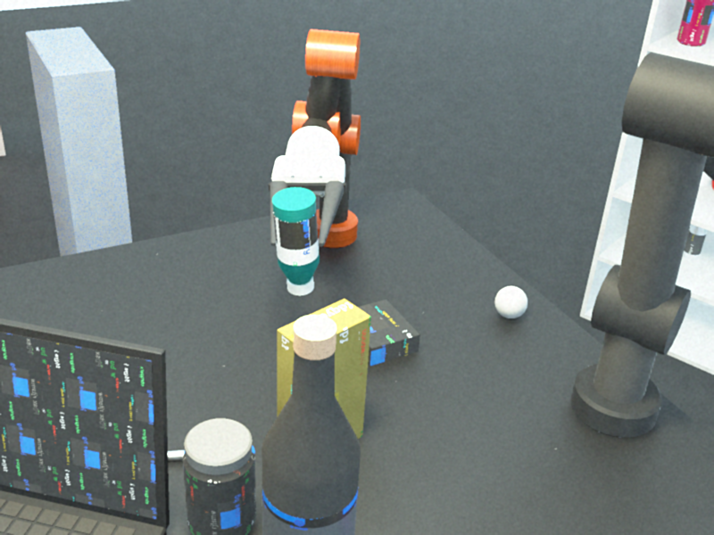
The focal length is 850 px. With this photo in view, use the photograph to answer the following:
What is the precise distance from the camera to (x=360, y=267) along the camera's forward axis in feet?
4.041

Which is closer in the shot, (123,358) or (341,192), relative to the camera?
(123,358)

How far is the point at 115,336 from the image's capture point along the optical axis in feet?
3.495

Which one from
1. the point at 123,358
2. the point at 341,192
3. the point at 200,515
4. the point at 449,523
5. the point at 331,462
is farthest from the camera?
the point at 341,192

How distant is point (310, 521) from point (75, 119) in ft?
4.886

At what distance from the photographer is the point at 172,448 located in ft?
2.975

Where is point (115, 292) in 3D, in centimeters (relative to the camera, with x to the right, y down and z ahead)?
(-32.5, 3.3, 114.8)

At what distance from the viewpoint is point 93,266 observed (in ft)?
3.936

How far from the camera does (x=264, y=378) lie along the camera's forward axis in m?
1.011

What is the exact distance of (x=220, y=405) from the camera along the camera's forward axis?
3.175 ft

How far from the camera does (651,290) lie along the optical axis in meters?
0.860

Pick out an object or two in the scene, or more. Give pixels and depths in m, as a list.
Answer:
- box (389, 333): 1.053 m
- jar (220, 479): 0.752 m
- ball (510, 302): 1.116 m
- bottle (296, 237): 0.904 m

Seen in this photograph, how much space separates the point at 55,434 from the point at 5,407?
52 millimetres

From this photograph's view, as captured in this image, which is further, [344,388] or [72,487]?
[344,388]

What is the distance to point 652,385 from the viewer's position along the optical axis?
982 mm

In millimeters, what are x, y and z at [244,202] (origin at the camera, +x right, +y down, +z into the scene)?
(-383, -221, 2919)

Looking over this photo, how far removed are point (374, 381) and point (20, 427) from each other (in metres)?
0.404

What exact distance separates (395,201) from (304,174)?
0.403 metres
